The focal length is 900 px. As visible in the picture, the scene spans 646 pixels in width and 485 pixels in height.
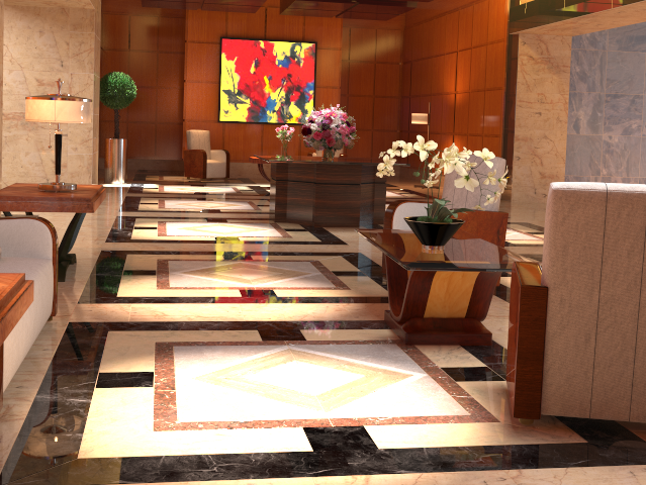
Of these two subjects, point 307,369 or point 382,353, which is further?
point 382,353

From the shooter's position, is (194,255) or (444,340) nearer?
(444,340)

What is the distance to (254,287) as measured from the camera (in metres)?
6.27

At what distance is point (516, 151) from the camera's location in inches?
570

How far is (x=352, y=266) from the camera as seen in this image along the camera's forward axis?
7.37 m

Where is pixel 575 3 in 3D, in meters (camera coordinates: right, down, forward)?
(3.46, -3.27, 12.06)

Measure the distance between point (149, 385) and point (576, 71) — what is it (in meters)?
12.3

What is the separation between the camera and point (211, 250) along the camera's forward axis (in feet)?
26.2

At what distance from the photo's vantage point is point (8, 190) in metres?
6.35

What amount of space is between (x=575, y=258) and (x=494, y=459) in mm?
789

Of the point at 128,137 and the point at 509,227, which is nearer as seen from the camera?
the point at 509,227

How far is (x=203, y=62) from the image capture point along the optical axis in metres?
18.0

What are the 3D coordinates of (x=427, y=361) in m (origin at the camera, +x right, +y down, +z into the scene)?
(0.51, 0.58, 4.47)

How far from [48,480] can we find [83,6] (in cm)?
1099

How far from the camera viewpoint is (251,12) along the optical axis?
17.1 meters

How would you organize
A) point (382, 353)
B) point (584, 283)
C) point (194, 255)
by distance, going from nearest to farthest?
point (584, 283) < point (382, 353) < point (194, 255)

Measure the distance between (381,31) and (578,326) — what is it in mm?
18131

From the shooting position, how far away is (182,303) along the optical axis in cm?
564

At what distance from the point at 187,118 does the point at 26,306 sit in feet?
50.8

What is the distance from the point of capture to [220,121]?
1815 centimetres

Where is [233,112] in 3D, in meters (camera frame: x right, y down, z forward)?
(-1.84, -2.66, 18.17)

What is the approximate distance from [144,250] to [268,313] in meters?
2.75

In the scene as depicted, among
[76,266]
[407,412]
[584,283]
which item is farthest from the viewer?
[76,266]
